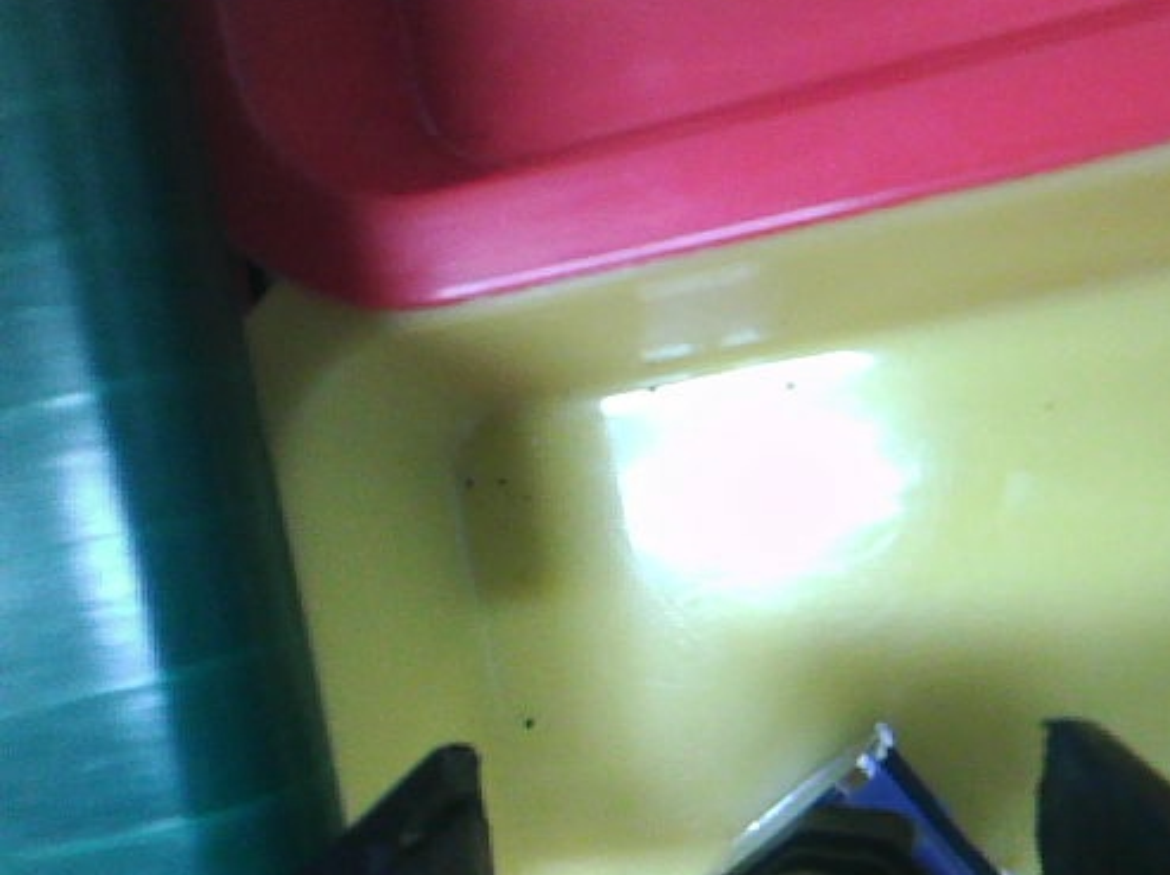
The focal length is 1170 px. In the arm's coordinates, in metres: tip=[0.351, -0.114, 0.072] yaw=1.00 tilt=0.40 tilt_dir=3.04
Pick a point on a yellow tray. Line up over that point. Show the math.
Yellow tray: at (1130, 444)
Spot straight below the gripper: (851, 716)
Offset right in the picture ≈ 0.040 m
Offset up in the picture ≈ 0.039 m
Picture right, in the arm's axes = (cos(yaw), sin(yaw)) = (cos(1.00), sin(1.00)) = (0.540, 0.841)
Picture up, in the arm's axes = (-sin(yaw), cos(yaw)) = (-0.841, 0.540)
Move = offset right · picture right + offset up · picture up = 0.040 · (0.540, 0.841) + 0.039 · (-0.841, 0.540) = (-0.011, 0.055) m
Goal = tip + move = (0.351, -0.114) + (-0.011, 0.055) = (0.340, -0.059) m
Length of the move = √((-0.011)² + 0.055²) = 0.056 m
Lined up before the move (within 0.02 m)? 0.056 ≥ 0.02, so no
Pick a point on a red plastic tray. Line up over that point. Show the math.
Red plastic tray: at (440, 131)
Spot straight below the gripper: (851, 716)
Offset right in the picture ≈ -0.060 m
Offset up in the picture ≈ 0.090 m
Picture right, in the arm's axes = (cos(yaw), sin(yaw)) = (cos(1.00), sin(1.00)) = (0.540, 0.841)
Picture up, in the arm's axes = (-sin(yaw), cos(yaw)) = (-0.841, 0.540)
Move = offset right · picture right + offset up · picture up = -0.060 · (0.540, 0.841) + 0.090 · (-0.841, 0.540) = (-0.108, -0.002) m
Goal = tip + move = (0.351, -0.114) + (-0.108, -0.002) = (0.243, -0.116) m
Length of the move = √((-0.108)² + (-0.002)²) = 0.108 m
Lined up before the move (within 0.02 m)? 0.108 ≥ 0.02, so no
